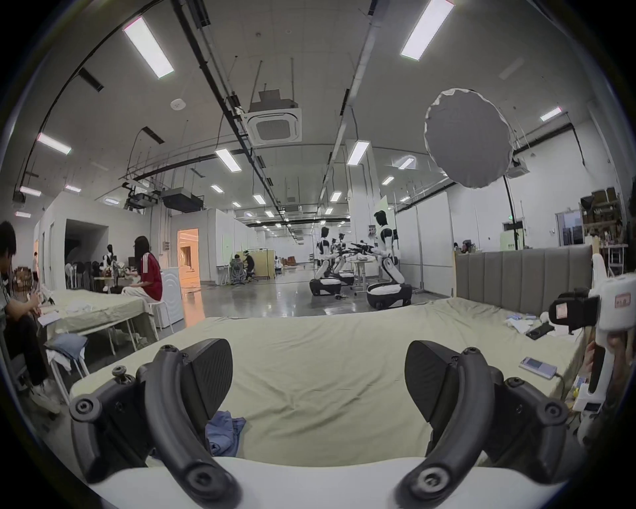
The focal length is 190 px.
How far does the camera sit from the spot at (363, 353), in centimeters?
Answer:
about 65.7 centimeters
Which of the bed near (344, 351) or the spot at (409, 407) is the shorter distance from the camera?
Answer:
the spot at (409, 407)
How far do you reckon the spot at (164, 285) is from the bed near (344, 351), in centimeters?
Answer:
about 259.2 centimeters
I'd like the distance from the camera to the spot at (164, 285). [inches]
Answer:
about 79.2 inches
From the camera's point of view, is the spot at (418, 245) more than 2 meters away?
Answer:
yes
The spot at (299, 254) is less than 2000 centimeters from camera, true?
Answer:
yes
